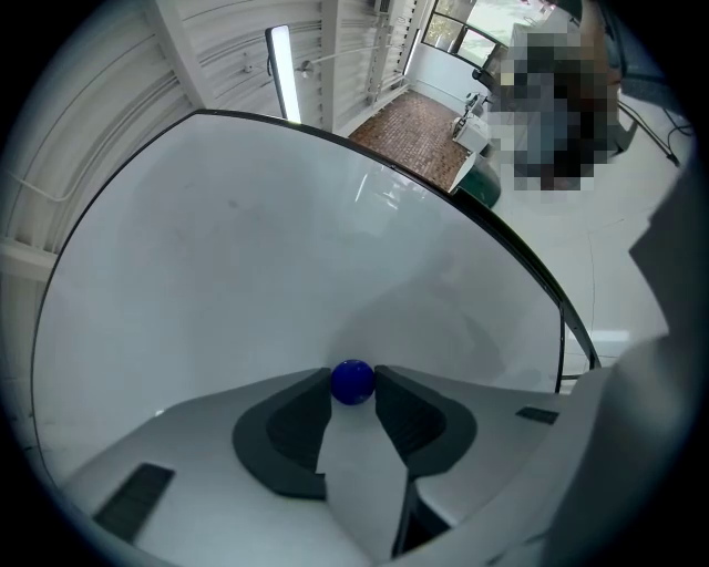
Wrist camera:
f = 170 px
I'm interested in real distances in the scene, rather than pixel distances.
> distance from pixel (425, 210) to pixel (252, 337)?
Around 0.251 metres, point to point.
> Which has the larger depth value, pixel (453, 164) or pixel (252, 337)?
Pixel (453, 164) sits farther back.
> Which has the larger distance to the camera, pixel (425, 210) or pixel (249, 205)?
The more distant is pixel (425, 210).
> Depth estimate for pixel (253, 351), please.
Approximately 0.126 metres.
